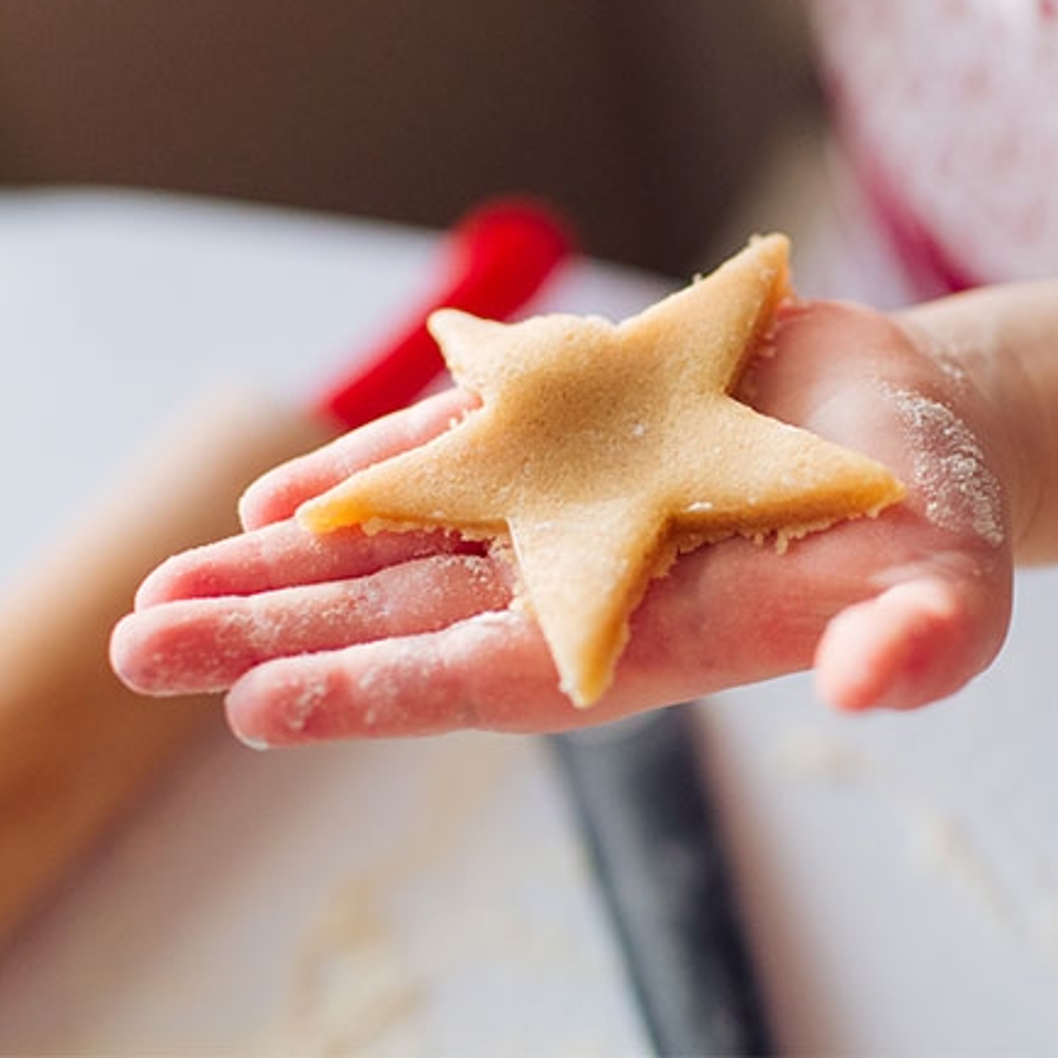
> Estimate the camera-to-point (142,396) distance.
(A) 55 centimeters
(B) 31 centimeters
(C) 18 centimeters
(A) 55 centimeters
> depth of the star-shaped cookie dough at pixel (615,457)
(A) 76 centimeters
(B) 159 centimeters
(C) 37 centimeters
(C) 37 centimeters
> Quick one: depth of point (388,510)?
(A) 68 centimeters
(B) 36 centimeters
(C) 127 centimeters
(B) 36 centimeters
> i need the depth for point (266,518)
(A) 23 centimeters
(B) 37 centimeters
(B) 37 centimeters
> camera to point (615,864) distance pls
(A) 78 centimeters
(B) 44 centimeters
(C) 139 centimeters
(B) 44 centimeters
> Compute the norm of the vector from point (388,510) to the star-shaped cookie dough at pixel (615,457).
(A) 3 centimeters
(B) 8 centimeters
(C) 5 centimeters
(A) 3 centimeters
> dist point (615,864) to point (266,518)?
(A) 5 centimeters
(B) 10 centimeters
(B) 10 centimeters
